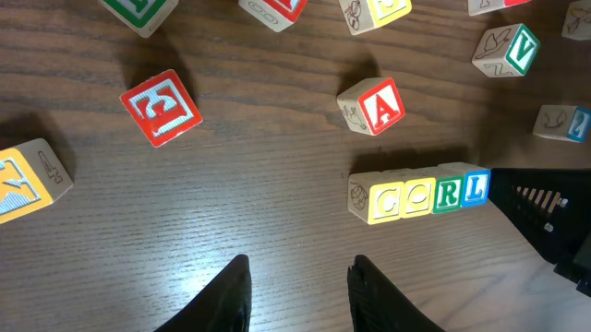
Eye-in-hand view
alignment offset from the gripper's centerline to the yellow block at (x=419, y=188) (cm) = right by 9.2, down by 4.2
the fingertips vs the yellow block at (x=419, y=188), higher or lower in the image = lower
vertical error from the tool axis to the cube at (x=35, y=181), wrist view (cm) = up by 0.5
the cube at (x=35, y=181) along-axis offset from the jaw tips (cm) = 5.0
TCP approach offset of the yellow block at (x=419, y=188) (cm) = 12.4
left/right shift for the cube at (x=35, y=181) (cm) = left by 12.1
